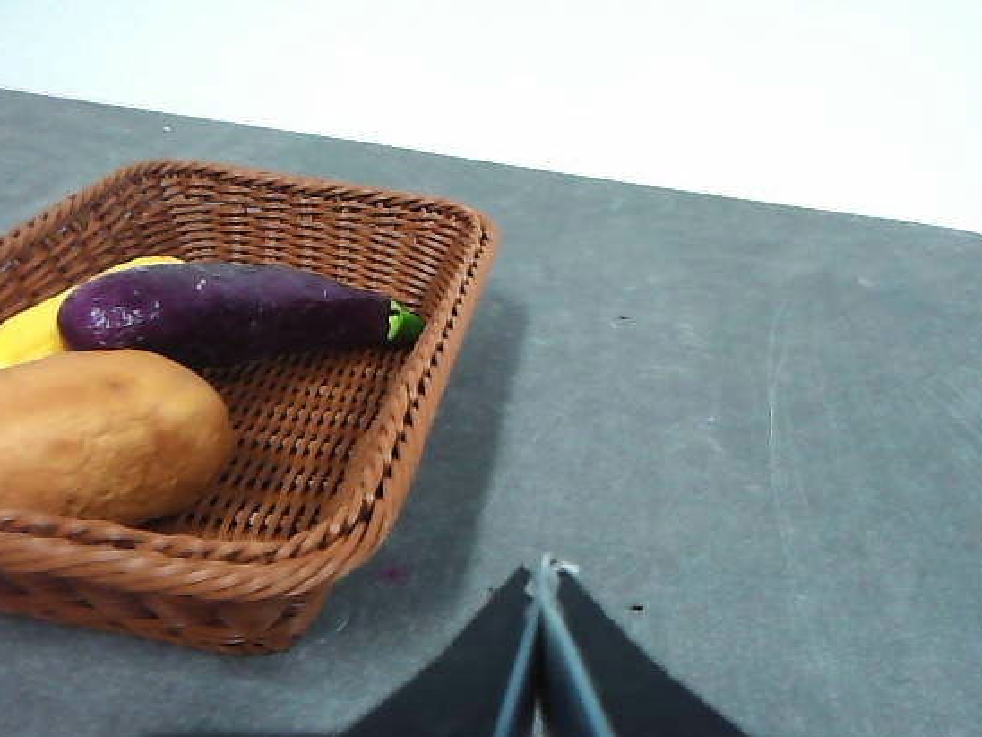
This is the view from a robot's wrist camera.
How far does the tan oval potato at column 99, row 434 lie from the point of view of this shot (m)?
It's 0.230 m away.

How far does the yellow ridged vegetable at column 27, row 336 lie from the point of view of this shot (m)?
It's 0.270 m away.

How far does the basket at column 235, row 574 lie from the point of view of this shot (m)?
It's 0.197 m away.

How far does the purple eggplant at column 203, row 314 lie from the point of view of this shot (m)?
It's 0.287 m away.

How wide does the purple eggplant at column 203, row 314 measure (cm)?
I'd say 3.7 cm.

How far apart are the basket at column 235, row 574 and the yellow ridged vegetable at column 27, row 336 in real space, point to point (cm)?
Looks like 13.8 cm.

